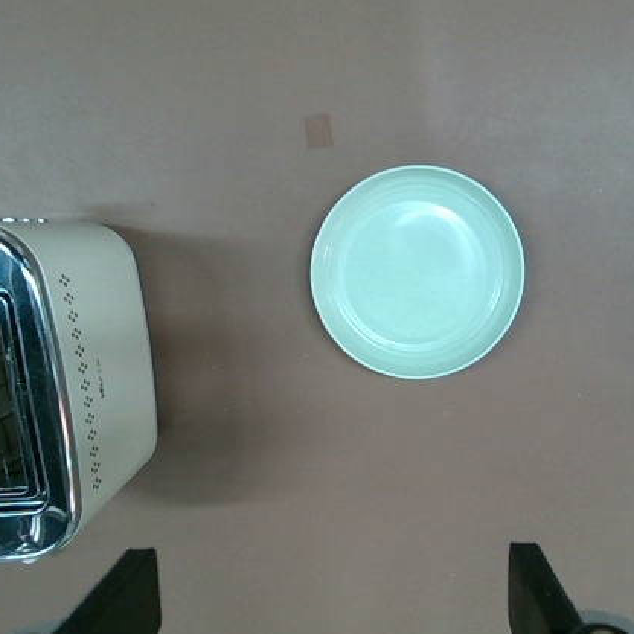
Someone directly in front of the camera, looking back at it, wants to face the toaster seen at 96,375. Should they turn right or left? Answer: right
Trimming one side off the image so that the toaster seen at 96,375 is cut out, which side goes, the left or right? Answer: left
Someone facing the camera is told to glance toward the pale mint-green plate seen at 418,270. With 12 o'clock straight ahead, should they glance nearer 9 o'clock or 3 o'clock? Answer: 9 o'clock
